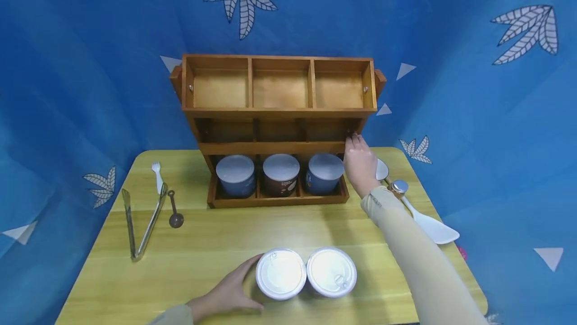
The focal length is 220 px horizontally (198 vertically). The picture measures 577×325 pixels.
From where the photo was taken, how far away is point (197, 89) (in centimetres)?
47.9

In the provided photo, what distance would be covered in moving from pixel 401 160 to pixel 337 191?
0.35m

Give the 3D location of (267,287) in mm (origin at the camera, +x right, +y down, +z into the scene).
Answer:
(-39, 275, 433)

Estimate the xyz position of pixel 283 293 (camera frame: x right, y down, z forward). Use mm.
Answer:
(-5, 285, 428)

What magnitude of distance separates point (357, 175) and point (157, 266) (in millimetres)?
546

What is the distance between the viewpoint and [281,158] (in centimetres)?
65.2

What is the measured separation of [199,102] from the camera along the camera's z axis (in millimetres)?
475

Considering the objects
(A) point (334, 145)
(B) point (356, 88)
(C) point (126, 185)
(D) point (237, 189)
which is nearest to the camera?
(B) point (356, 88)

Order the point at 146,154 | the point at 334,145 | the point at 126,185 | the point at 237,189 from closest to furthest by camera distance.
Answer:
the point at 334,145, the point at 237,189, the point at 126,185, the point at 146,154

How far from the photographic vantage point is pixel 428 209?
0.70 meters

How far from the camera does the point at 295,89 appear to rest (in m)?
0.50

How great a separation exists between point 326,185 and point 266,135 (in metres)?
0.25

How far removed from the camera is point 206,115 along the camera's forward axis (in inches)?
19.27

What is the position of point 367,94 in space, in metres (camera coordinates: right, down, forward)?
(0.179, -0.168, 0.488)

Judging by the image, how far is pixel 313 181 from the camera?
2.194ft

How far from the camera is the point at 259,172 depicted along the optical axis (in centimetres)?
71.7

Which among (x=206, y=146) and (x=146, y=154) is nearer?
(x=206, y=146)

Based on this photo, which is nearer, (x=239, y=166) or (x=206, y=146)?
(x=206, y=146)

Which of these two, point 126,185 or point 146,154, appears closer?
point 126,185

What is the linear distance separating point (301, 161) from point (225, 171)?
0.892 feet

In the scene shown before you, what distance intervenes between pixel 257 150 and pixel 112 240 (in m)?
0.48

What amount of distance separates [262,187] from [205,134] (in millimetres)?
245

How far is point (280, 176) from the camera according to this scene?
61.9cm
